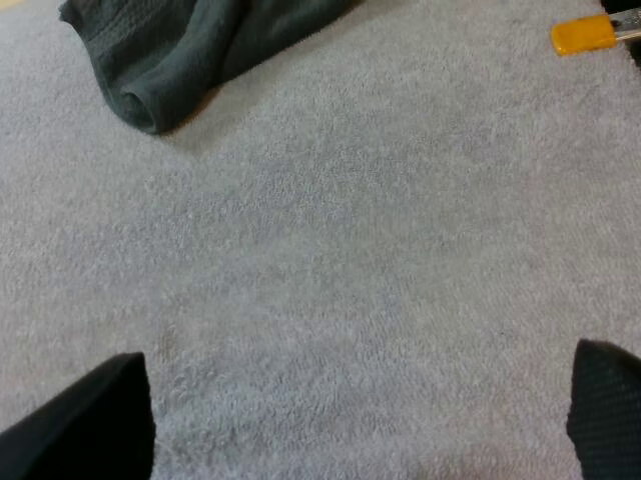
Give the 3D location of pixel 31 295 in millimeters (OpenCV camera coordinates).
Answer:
(-193, 30, 401)

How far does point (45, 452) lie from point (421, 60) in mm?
405

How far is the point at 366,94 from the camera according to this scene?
16.77 inches

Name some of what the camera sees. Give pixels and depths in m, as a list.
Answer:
- crumpled towel (191, 50): 0.465 m

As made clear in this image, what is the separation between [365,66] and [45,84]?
1.012 ft

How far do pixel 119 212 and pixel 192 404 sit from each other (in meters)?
0.17

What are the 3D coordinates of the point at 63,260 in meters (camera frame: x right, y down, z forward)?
(-0.177, 0.008, 0.413)

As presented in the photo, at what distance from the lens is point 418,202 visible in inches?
13.92

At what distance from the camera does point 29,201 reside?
1.518 feet

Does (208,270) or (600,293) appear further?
(208,270)

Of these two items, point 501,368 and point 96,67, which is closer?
point 501,368

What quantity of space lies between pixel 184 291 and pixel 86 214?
0.12 meters

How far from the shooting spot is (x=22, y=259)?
0.43m

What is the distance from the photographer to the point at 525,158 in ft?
1.15

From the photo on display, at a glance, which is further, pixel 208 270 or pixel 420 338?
pixel 208 270

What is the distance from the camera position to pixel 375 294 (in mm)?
324

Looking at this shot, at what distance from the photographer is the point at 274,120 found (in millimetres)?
438

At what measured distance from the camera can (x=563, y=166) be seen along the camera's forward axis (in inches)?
13.35
